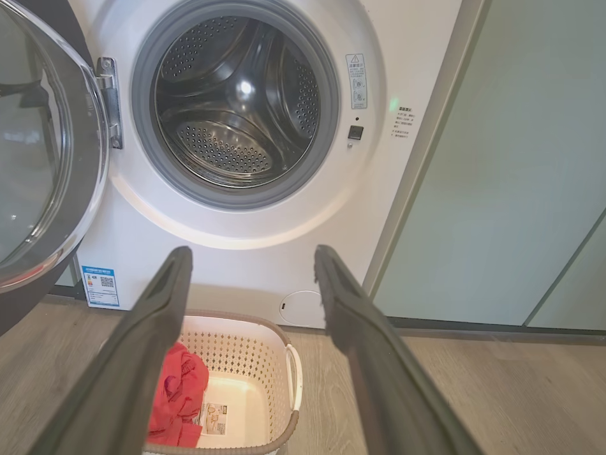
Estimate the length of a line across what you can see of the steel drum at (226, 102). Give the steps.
True size ≈ 26.0 cm
Edges: (156, 102), (318, 102)
Size in pixels = 318 - 156 = 162 px
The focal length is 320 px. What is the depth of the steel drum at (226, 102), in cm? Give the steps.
Depth = focal length · true size / size in pixels = 320 · 26.0 / 162 = 51.4 cm
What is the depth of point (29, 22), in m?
0.285
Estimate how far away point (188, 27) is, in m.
0.451
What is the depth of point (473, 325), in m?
0.755
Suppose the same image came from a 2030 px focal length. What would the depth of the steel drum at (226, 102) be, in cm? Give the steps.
Depth = focal length · true size / size in pixels = 2030 · 26.0 / 162 = 325.8 cm
